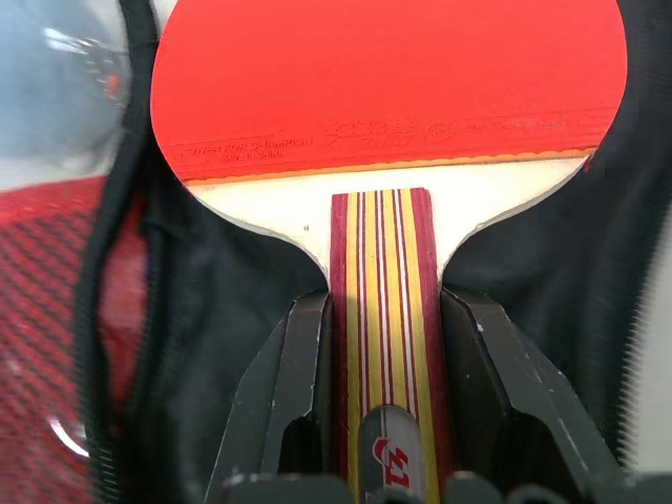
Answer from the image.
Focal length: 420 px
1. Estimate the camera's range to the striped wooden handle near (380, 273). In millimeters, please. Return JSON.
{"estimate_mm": 91}
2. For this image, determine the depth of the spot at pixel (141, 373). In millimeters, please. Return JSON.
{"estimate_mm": 115}
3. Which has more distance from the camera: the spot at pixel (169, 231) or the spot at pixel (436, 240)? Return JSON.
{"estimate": "spot at pixel (169, 231)"}
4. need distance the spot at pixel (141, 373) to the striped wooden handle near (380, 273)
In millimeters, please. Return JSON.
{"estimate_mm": 75}
